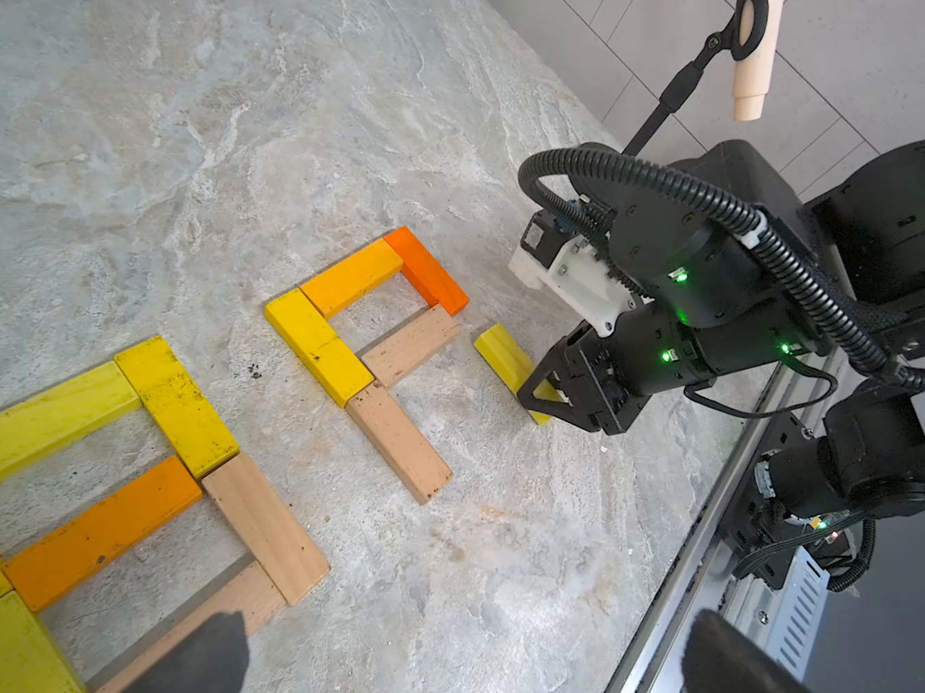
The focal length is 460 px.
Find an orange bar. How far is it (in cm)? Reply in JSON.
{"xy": [127, 517], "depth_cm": 25.3}
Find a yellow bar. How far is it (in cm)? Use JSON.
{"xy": [31, 431], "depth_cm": 25.3}
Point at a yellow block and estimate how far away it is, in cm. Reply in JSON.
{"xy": [26, 686], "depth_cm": 21.2}
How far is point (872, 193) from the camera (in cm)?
22.3
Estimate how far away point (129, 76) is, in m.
0.392
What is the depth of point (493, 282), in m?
0.451
